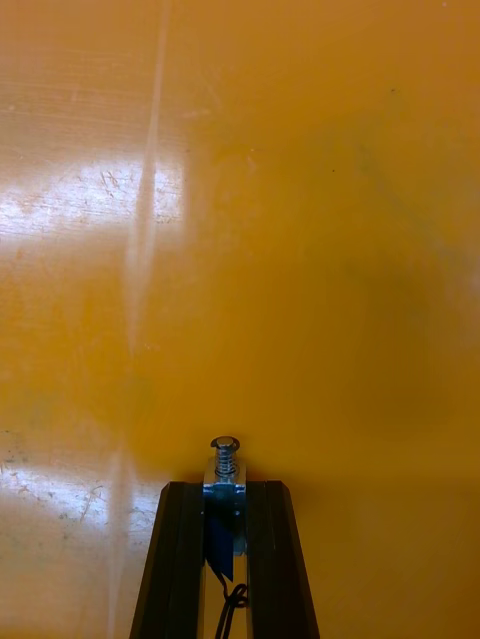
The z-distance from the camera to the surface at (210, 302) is 10 cm.
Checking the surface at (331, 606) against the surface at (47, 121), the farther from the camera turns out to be the surface at (331, 606).
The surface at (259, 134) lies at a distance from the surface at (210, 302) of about 4 cm.
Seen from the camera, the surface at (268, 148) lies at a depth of 9 cm.
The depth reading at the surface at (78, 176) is 9 cm.
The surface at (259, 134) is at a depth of 9 cm.
